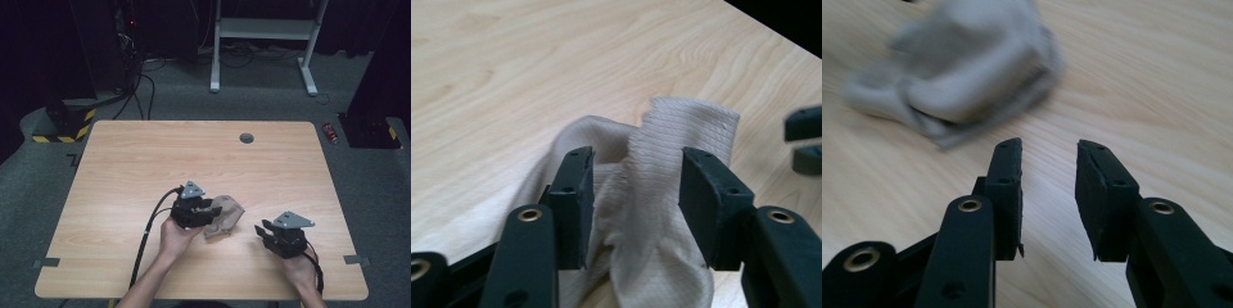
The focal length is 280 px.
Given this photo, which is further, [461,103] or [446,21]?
[446,21]

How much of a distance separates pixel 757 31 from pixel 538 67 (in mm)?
291

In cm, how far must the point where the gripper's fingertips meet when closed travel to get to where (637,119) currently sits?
11.3

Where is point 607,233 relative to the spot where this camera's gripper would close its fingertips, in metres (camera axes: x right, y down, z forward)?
(-0.011, 0.029, 0.014)

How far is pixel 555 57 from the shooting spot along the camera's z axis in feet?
0.801

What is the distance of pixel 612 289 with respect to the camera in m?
0.140

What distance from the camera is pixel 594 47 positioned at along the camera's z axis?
266 millimetres

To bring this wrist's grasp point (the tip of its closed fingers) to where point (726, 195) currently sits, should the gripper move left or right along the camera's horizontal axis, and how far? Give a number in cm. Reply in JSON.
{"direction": "right", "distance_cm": 2.0}

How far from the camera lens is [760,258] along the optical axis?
6.4 cm

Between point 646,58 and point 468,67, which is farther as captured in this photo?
point 646,58

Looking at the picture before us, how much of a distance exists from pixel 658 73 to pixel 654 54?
0.099 ft

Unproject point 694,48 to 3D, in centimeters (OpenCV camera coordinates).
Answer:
(8.4, -11.5, 30.4)

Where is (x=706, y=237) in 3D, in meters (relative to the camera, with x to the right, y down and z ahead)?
(0.025, 0.023, 0.077)

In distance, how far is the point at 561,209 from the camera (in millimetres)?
72

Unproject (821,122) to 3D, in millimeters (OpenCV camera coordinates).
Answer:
(124, -19, 171)

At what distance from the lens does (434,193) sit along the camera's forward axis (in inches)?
6.04

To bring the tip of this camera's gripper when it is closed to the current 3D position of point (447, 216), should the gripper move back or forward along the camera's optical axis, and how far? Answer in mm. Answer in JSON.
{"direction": "forward", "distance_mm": 34}

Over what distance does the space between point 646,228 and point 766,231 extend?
0.209ft

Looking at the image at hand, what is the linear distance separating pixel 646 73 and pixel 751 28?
0.660 ft

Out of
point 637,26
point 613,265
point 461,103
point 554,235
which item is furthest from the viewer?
point 637,26

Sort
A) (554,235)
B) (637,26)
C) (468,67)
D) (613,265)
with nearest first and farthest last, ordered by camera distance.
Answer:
(554,235) → (613,265) → (468,67) → (637,26)

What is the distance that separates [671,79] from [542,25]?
135mm

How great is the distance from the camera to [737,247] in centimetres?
7.3

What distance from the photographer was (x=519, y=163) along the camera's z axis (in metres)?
0.176

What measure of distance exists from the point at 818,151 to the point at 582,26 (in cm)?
23.3

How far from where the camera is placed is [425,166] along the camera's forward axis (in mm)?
161

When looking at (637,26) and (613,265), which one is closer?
(613,265)
